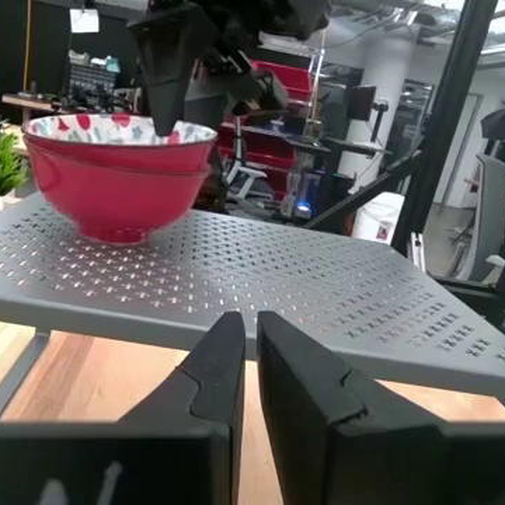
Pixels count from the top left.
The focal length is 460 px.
left or right the red floral mini bowl located at (119, 174)	Left
depth reading for the red floral mini bowl located at (119, 174)	23.8cm
